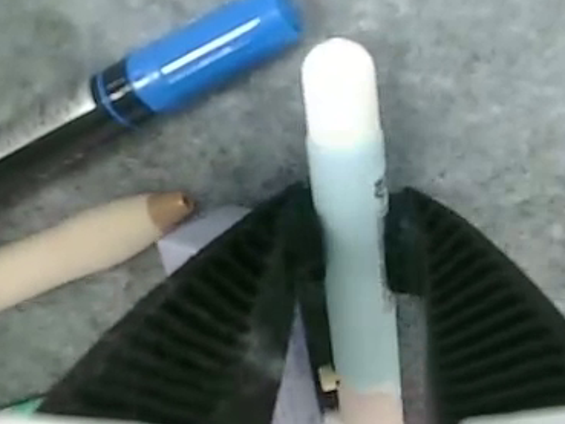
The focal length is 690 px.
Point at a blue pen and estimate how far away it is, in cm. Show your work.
Pixel: (201, 57)
Edges: (73, 89), (102, 143)
Apparent size = sqrt((102 - 73)^2 + (143 - 89)^2) = 61 px
Real size ≈ 1.1 cm
Distance from the camera = focal length * real size / apparent size = 690 * 1.1 / 61 = 12.4 cm
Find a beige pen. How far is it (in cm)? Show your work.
Pixel: (104, 236)
Edges: (26, 237), (47, 289)
Apparent size = sqrt((47 - 26)^2 + (289 - 237)^2) = 56 px
Real size ≈ 1.1 cm
Distance from the camera = focal length * real size / apparent size = 690 * 1.1 / 56 = 13.6 cm
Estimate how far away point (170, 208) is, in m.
0.129
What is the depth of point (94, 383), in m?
0.087
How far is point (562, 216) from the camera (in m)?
0.137
